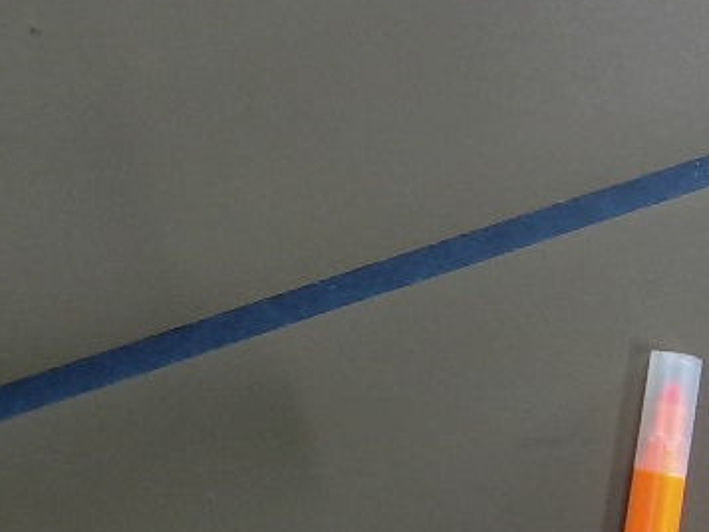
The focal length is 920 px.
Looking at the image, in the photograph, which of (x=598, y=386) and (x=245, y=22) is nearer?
(x=598, y=386)

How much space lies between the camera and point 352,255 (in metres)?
0.293

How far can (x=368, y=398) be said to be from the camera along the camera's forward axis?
0.942 ft

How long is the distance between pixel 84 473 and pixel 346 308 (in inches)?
3.55

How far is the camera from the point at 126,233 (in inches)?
11.69

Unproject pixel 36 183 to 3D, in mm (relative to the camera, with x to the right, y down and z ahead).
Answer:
(-99, -26, 300)

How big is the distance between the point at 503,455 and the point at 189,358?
10.0cm

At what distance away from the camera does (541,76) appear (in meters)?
0.298

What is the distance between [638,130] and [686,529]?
0.126 meters

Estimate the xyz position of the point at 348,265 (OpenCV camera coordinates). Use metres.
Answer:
(-0.002, 0.000, 0.293)

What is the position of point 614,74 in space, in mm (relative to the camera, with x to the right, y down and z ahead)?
(86, -64, 297)

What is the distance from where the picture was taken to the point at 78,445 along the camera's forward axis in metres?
0.289

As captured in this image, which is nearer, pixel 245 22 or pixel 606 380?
pixel 606 380

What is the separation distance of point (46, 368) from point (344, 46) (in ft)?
0.445

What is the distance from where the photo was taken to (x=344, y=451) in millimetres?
285

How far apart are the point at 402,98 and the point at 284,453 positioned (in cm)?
11.7

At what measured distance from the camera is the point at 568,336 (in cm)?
28.7

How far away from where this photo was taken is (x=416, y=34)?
302mm

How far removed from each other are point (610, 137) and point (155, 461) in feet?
0.570

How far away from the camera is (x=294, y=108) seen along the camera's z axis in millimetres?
300
